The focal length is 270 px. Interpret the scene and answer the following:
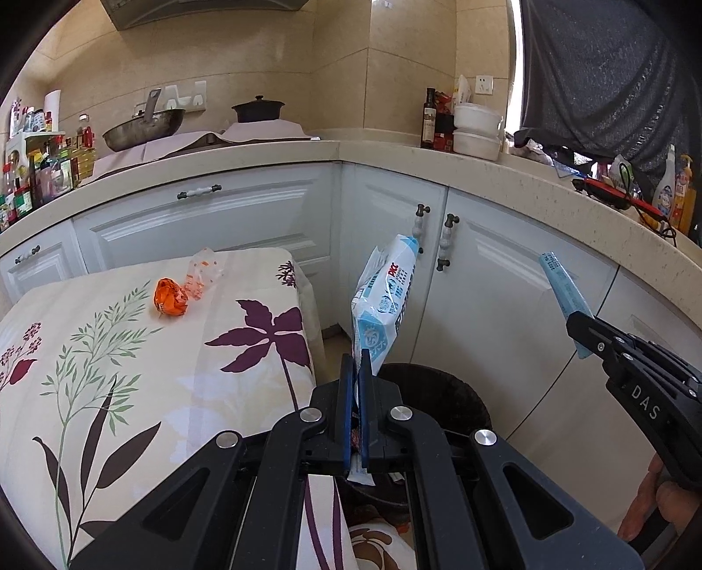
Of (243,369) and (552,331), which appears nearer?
(243,369)

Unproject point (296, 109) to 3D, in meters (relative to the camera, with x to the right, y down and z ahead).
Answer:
(-0.272, -0.864, 1.019)

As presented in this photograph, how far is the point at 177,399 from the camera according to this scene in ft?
0.600

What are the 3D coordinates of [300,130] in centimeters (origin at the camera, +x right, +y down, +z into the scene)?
(-17.7, -53.3, 74.9)

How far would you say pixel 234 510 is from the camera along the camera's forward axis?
0.156ft

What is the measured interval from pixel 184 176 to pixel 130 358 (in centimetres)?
49.5

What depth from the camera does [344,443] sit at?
0.232 feet

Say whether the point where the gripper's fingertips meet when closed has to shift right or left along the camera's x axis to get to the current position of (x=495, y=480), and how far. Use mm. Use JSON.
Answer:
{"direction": "right", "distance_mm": 35}

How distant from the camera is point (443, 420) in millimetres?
446

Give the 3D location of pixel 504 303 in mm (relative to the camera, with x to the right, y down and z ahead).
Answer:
(264, 16, 423)

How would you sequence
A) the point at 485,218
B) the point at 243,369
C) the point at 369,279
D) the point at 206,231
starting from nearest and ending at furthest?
the point at 369,279 < the point at 243,369 < the point at 485,218 < the point at 206,231

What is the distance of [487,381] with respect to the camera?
1.600 ft

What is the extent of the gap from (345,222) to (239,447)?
0.805 m

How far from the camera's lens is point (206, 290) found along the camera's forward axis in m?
0.326

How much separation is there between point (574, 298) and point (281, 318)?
0.277 meters

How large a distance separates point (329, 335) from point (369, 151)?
72.7cm

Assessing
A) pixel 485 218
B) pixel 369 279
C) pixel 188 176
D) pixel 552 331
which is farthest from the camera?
pixel 188 176

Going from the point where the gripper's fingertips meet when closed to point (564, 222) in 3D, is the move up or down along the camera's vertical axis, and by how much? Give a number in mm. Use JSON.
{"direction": "up", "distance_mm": 130}

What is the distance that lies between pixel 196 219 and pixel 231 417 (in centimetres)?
59.4

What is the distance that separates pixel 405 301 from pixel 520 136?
89.1 cm

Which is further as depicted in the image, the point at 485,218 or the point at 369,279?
the point at 485,218

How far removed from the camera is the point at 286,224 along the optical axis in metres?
0.750

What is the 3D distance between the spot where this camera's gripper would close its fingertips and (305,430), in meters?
0.062

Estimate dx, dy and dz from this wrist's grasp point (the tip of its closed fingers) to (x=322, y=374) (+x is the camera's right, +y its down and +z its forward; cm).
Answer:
(-8.2, 17.2, 53.9)

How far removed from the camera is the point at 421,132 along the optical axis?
80.4 cm

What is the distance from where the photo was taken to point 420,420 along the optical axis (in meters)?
0.075

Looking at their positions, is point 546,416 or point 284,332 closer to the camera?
point 284,332
